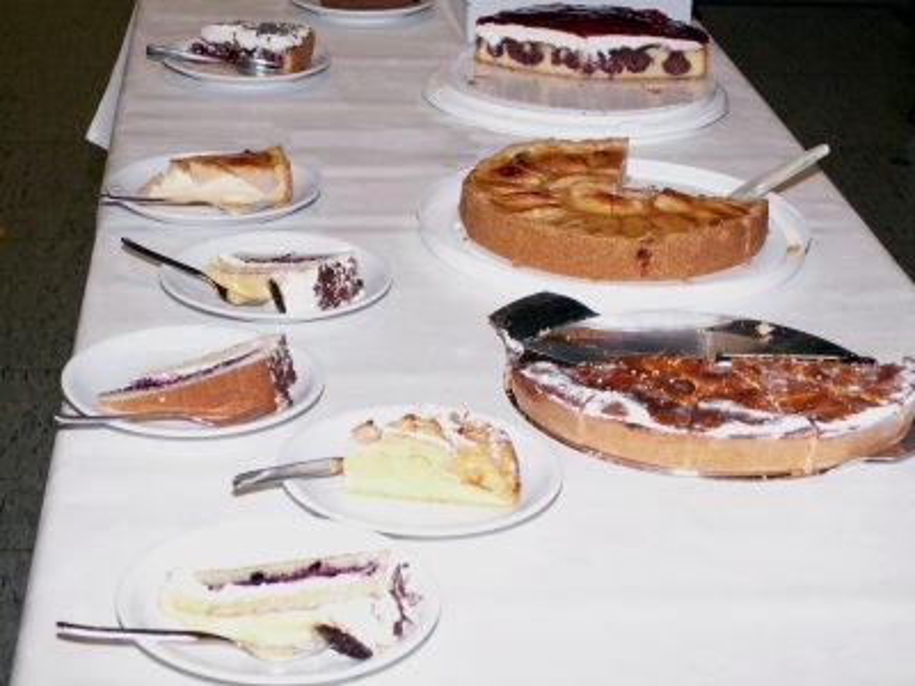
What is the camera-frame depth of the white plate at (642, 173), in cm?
175.6
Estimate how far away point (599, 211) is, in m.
1.800
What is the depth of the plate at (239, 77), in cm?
217.9
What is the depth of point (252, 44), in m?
2.166
